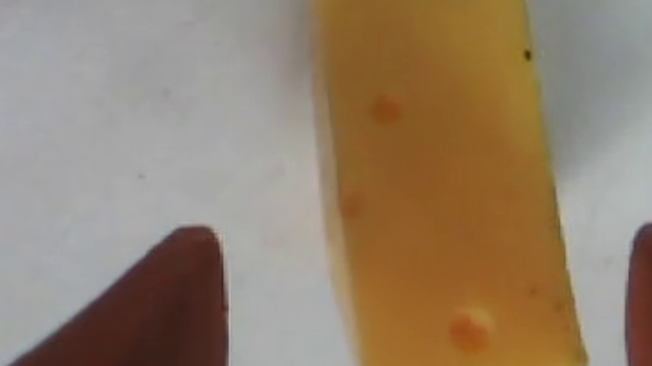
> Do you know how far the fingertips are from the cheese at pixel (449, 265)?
About 0.2 in.
